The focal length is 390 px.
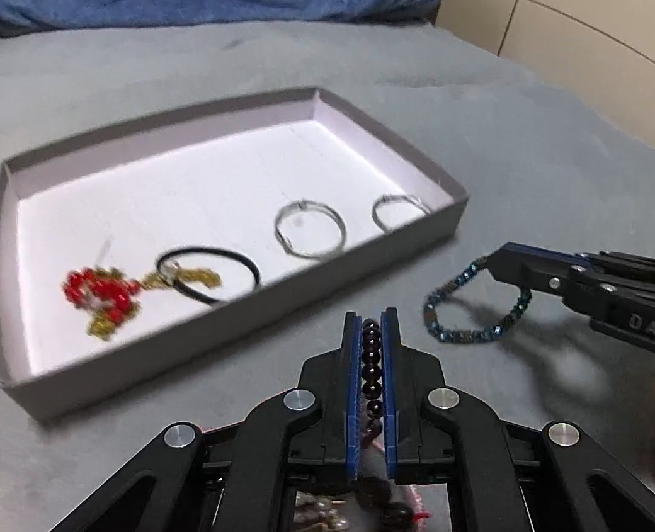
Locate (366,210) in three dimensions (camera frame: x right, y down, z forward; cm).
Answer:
(2.8, -4.0, 27.5)

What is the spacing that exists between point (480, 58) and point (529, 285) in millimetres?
770

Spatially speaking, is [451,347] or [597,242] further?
[597,242]

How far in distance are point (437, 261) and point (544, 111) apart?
18.82 inches

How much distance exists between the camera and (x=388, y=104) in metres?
0.445

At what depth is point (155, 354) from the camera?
153mm

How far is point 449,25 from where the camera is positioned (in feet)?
4.781

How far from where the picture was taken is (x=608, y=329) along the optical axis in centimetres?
12.5

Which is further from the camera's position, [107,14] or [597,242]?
[107,14]

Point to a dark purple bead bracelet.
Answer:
[371,361]

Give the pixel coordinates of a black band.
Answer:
(210, 276)

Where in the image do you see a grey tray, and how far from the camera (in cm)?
(222, 336), 17.6 cm

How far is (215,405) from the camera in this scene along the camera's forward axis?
164 mm

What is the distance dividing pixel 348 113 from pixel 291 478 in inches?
12.30

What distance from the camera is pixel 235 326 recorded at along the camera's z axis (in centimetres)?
17.7

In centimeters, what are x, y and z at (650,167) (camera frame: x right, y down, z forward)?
(54.1, -15.6, 46.8)

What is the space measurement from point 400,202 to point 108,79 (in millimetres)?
409

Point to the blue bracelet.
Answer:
[468, 333]

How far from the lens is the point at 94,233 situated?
0.723ft

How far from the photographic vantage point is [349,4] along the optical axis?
2.549ft

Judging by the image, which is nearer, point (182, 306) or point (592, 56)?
point (182, 306)
